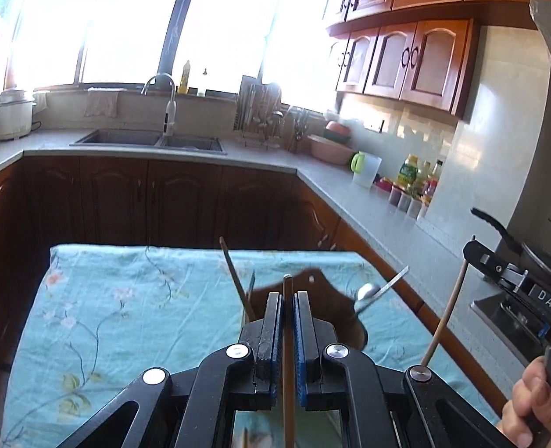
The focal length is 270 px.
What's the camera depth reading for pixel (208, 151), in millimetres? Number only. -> 1249
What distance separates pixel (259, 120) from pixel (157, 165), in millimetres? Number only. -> 672
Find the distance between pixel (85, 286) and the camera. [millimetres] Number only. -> 404
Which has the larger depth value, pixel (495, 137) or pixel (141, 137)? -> pixel (141, 137)
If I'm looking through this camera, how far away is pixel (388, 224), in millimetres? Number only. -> 896
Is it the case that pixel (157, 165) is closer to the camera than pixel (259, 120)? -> yes
